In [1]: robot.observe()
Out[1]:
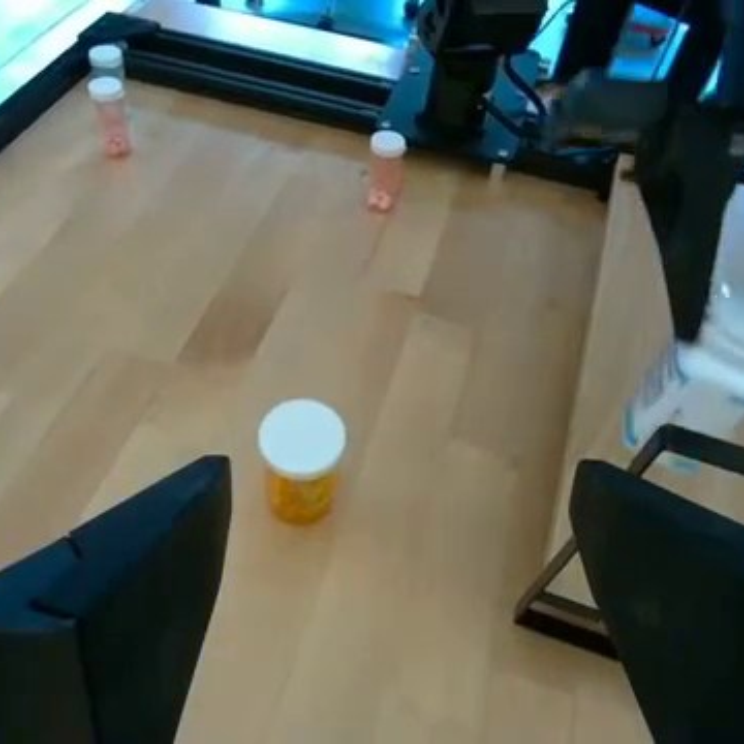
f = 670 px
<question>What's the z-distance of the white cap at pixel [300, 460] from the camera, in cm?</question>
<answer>About 33.5 centimetres</answer>
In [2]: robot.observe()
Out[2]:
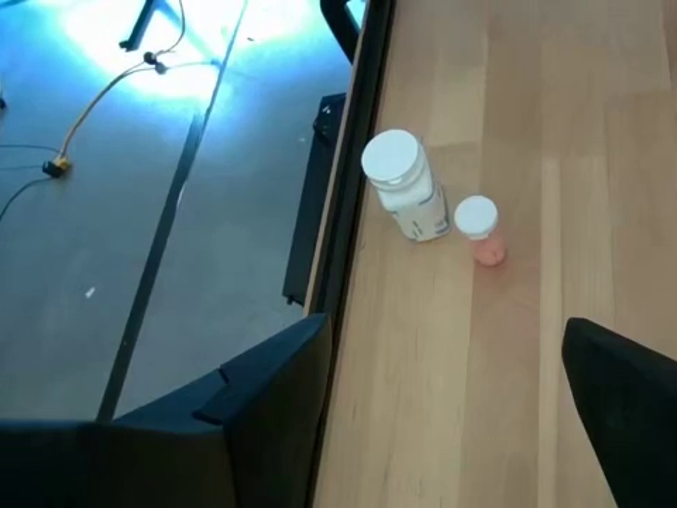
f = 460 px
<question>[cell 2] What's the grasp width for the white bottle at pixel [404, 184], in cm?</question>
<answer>About 3.9 centimetres</answer>
